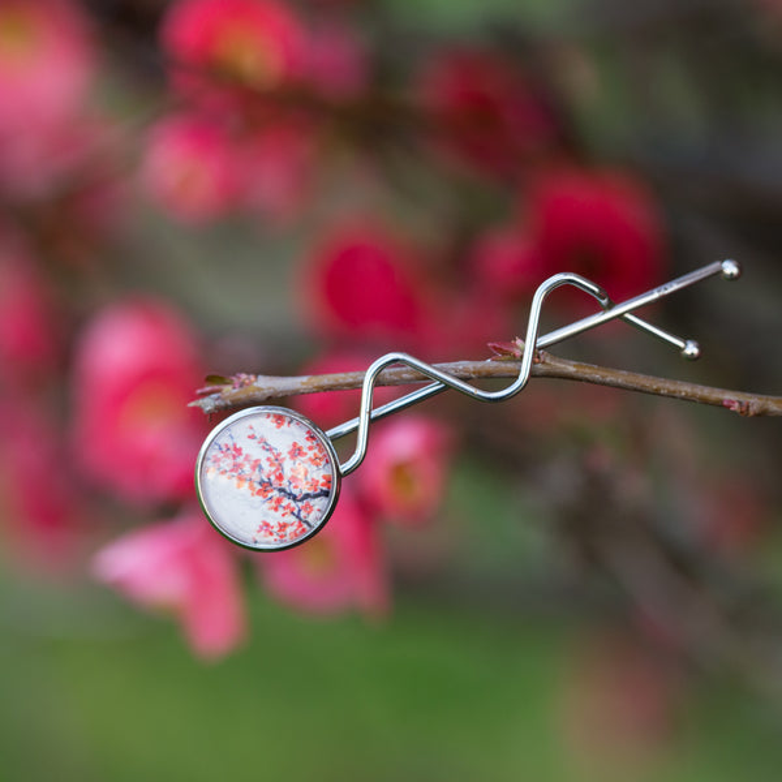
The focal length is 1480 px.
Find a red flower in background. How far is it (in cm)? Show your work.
Position in the image: (138, 402)
Edges: (133, 300), (144, 501)
Size in pixels = √((144 - 133)² + (501 - 300)²) = 201 px
True size ≈ 3.8 cm
Distance = focal length · true size / size in pixels = 1480 · 3.8 / 201 = 28.0 cm
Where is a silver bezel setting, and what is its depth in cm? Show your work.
Position in the image: (228, 425)
Edges: (196, 467), (339, 484)
Size in pixels = √((339 - 196)² + (484 - 467)²) = 144 px
True size ≈ 1.7 cm
Distance = focal length · true size / size in pixels = 1480 · 1.7 / 144 = 17.5 cm
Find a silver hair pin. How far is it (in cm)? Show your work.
Position in the image: (301, 460)
Edges: (203, 507), (731, 261)
Size in pixels = √((731 - 203)² + (507 - 261)²) = 582 px
True size ≈ 6.7 cm
Distance = focal length · true size / size in pixels = 1480 · 6.7 / 582 = 17.0 cm
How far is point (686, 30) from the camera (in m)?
0.350
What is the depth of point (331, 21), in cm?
33.9
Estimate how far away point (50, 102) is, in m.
0.391
